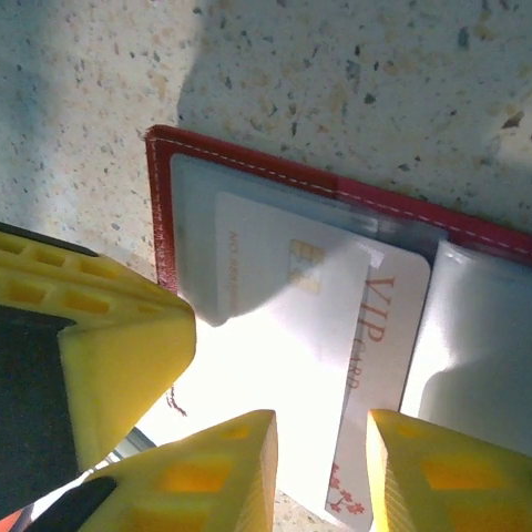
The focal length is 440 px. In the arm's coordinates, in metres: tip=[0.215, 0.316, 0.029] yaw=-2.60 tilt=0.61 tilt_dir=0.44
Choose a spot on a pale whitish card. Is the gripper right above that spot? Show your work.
Pale whitish card: at (398, 274)
Going straight down, the gripper lands at: (360, 391)
Error right in the picture: about 0.008 m
Error up in the picture: about 0.033 m
Picture right, in the arm's axes = (cos(yaw), sin(yaw)) = (cos(-2.60), sin(-2.60)) = (-0.857, -0.516)
Picture up, in the arm's axes = (-sin(yaw), cos(yaw)) = (0.516, -0.857)
Move = error right * picture right + error up * picture up = 0.008 * (-0.857, -0.516) + 0.033 * (0.516, -0.857) = (0.010, -0.032) m
Target = tip + move = (0.215, 0.316) + (0.010, -0.032) = (0.225, 0.284) m
Distance to move = sqrt(0.010^2 + (-0.032)^2) = 0.034 m
Lined up (within 0.02 m)? 0.034 >= 0.02, so no
